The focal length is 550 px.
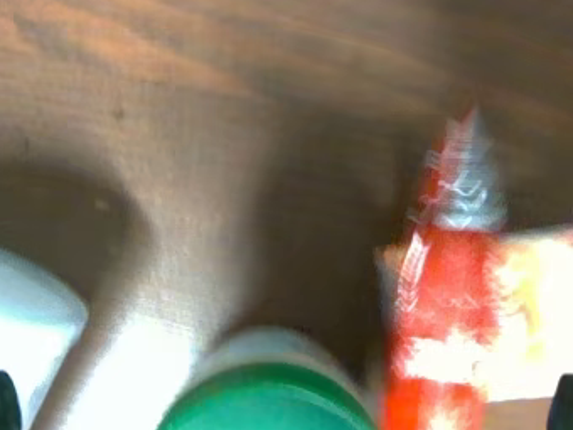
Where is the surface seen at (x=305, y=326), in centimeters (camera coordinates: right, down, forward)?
(0.7, 4.2, 20.9)

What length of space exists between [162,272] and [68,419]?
0.217 ft

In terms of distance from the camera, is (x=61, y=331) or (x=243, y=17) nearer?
(x=61, y=331)

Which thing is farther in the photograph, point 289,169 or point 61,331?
point 289,169

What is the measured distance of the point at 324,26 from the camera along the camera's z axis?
21.7cm

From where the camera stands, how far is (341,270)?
0.691 feet

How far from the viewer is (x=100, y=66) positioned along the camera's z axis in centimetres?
21.5

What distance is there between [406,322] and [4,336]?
116 millimetres

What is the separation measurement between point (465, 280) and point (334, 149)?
7.4 cm

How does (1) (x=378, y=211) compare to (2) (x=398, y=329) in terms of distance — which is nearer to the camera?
(2) (x=398, y=329)

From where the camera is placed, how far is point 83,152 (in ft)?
0.696

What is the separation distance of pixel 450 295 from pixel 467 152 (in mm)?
44

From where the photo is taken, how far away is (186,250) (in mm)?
210

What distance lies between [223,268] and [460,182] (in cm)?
9.5

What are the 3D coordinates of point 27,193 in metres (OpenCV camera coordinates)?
(-0.101, -0.009, 0.211)

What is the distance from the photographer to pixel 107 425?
0.205 m

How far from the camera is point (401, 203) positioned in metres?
0.213

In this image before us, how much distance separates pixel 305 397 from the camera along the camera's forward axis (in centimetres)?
12.5

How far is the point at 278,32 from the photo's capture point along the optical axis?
0.217 meters

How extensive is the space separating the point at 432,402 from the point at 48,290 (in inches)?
5.34

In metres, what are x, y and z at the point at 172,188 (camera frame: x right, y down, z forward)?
(-0.044, -0.010, 0.212)
